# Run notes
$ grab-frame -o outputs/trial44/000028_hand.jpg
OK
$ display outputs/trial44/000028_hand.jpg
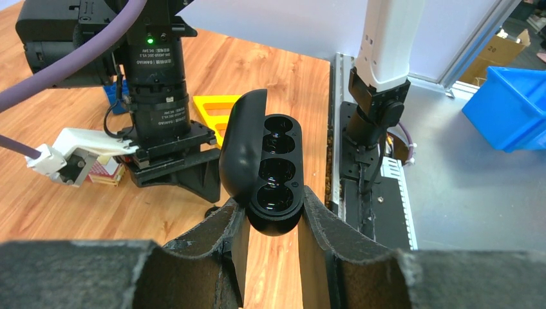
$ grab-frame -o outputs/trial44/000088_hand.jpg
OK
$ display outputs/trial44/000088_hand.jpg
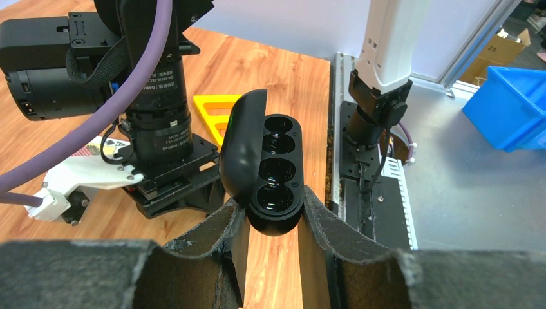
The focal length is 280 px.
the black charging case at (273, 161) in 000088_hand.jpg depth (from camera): 127 mm
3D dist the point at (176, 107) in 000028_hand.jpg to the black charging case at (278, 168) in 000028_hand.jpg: 191 mm
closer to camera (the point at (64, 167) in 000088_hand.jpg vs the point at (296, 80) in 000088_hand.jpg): the point at (64, 167) in 000088_hand.jpg
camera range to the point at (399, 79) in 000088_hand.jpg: 383 mm
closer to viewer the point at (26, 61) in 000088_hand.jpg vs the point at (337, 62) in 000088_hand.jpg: the point at (26, 61) in 000088_hand.jpg
